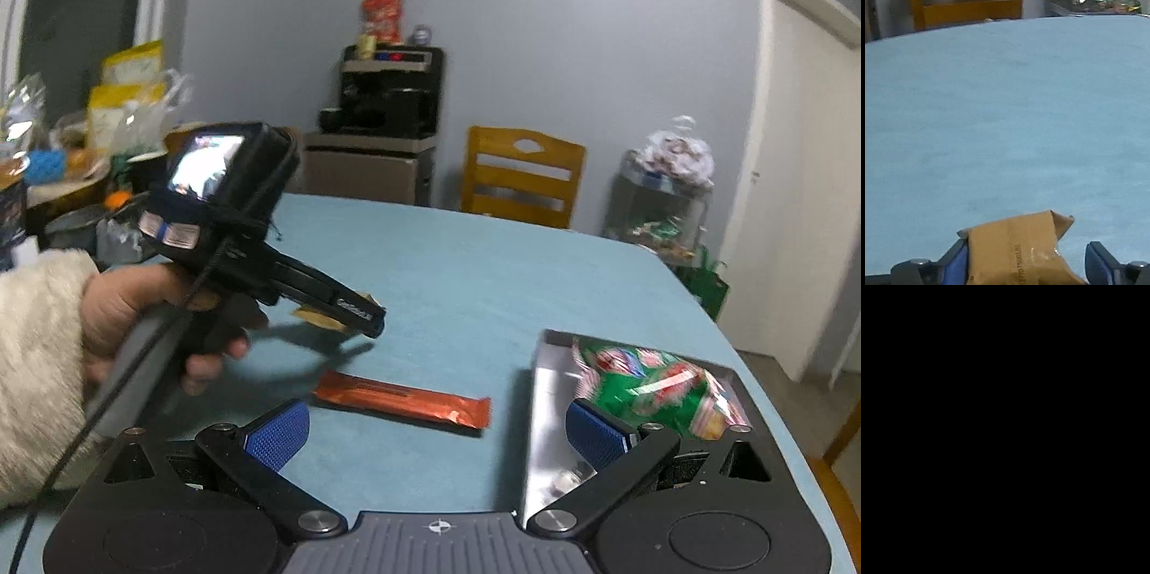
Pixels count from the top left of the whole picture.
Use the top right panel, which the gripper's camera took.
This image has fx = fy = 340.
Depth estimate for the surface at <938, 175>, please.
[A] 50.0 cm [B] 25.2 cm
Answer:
B
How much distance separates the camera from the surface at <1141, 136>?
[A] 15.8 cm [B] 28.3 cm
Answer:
B
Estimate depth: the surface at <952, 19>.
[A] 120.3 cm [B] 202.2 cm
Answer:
A
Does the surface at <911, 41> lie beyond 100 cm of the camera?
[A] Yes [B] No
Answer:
B
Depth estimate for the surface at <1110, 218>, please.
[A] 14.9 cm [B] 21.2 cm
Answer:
B
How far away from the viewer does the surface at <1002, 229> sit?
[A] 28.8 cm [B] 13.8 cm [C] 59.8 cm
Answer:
B
